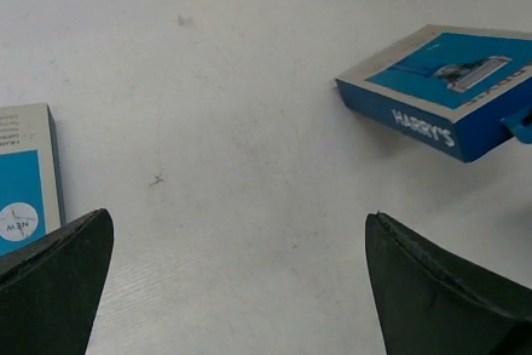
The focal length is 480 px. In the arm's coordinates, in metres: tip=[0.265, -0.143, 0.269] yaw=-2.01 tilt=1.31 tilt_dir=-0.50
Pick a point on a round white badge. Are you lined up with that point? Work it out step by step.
Round white badge: pixel (15, 221)
Where the gripper would land if lowered vertically: (183, 314)
Gap right in the picture ~ -0.128 m
Gap up in the picture ~ 0.055 m
Picture right, in the arm's axes = (cos(yaw), sin(yaw)) = (cos(-2.01), sin(-2.01)) = (-0.425, -0.905)
Picture up, in the arm's axes = (-sin(yaw), cos(yaw)) = (0.905, -0.425)
Move = gap right * picture right + gap up * picture up = -0.128 * (-0.425, -0.905) + 0.055 * (0.905, -0.425) = (0.104, 0.092) m
Goal = tip + move = (0.265, -0.143) + (0.104, 0.092) = (0.369, -0.051) m
Distance to move = sqrt(0.104**2 + 0.092**2) = 0.139 m
Lined up (within 0.02 m)? 0.139 >= 0.02, so no
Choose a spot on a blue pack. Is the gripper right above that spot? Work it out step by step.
Blue pack: pixel (458, 87)
Where the gripper would land if lowered vertically: (183, 314)
Gap right in the picture ~ 0.171 m
Gap up in the picture ~ 0.142 m
Picture right, in the arm's axes = (cos(yaw), sin(yaw)) = (cos(-2.01), sin(-2.01)) = (-0.425, -0.905)
Picture up, in the arm's axes = (-sin(yaw), cos(yaw)) = (0.905, -0.425)
Move = gap right * picture right + gap up * picture up = 0.171 * (-0.425, -0.905) + 0.142 * (0.905, -0.425) = (0.056, -0.215) m
Goal = tip + move = (0.265, -0.143) + (0.056, -0.215) = (0.321, -0.358) m
Distance to move = sqrt(0.056**2 + (-0.215)**2) = 0.222 m
Lined up (within 0.02 m)? 0.222 >= 0.02, so no
